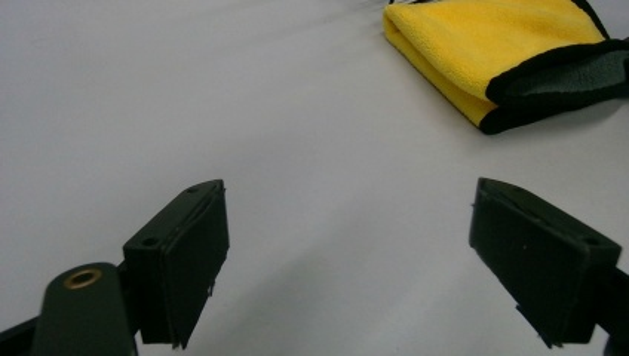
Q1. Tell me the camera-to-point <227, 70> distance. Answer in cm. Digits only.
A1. 23.2

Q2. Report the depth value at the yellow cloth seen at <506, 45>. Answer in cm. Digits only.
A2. 25.4

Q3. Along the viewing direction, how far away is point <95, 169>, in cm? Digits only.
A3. 16.7

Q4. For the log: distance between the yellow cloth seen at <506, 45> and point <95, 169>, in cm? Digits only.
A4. 29.9

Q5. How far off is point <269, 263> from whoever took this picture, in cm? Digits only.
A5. 14.4

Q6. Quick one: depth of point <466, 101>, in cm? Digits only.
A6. 22.1

